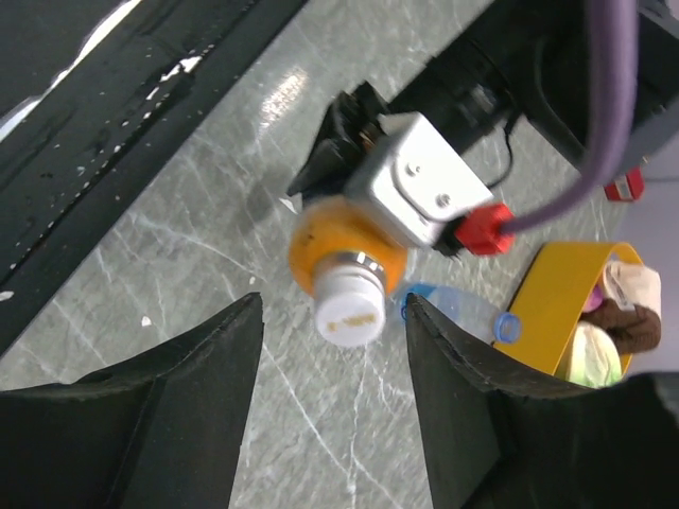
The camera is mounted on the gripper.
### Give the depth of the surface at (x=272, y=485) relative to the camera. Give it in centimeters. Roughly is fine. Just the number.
49

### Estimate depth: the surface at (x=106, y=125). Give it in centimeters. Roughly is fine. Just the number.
34

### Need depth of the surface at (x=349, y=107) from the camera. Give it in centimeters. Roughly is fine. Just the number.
26

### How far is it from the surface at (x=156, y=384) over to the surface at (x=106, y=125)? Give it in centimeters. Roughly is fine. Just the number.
34

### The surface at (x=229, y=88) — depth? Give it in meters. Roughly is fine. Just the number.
0.39

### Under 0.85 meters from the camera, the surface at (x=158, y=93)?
yes

